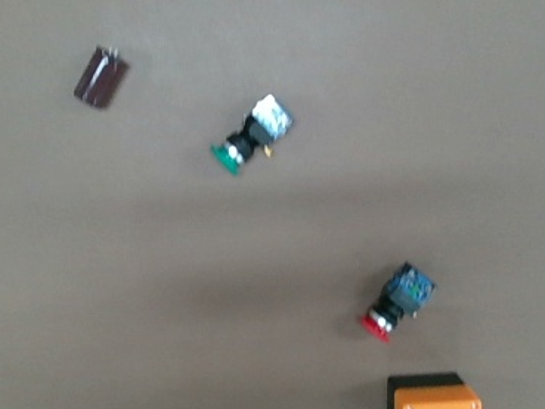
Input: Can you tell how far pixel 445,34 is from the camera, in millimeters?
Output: 553 millimeters
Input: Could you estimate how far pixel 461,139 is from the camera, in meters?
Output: 0.570 meters
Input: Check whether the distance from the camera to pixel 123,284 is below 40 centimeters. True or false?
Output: false
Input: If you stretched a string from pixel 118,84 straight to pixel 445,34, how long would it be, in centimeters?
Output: 31.3 centimeters
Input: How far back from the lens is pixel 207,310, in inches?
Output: 23.2 inches
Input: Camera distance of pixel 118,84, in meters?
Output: 0.543 meters
